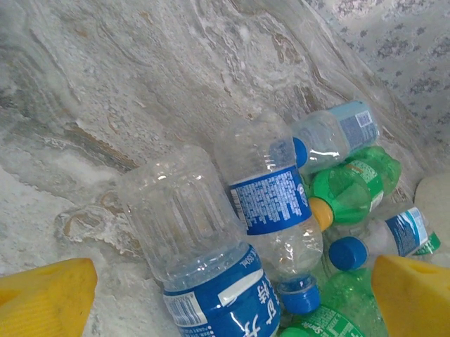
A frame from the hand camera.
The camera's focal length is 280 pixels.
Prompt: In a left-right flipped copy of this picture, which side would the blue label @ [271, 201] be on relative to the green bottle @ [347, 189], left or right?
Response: Right.

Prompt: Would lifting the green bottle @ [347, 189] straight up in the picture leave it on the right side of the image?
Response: Yes.

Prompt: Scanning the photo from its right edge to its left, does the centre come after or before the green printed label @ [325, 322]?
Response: After.

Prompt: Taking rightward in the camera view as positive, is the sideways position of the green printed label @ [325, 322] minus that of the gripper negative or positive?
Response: Positive.

